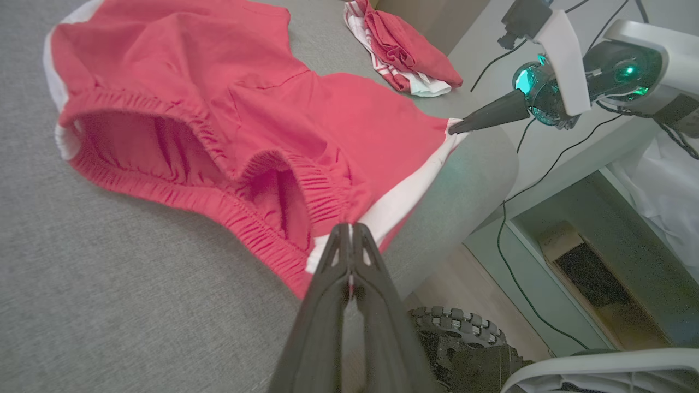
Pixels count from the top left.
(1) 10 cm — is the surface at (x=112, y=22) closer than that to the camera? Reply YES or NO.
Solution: NO
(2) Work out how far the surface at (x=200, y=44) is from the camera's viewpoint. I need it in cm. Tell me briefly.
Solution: The surface at (x=200, y=44) has a depth from the camera of 22.5 cm.
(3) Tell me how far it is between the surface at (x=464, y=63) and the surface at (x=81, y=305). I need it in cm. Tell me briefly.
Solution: Straight-line distance, the surface at (x=464, y=63) to the surface at (x=81, y=305): 106.6 cm.
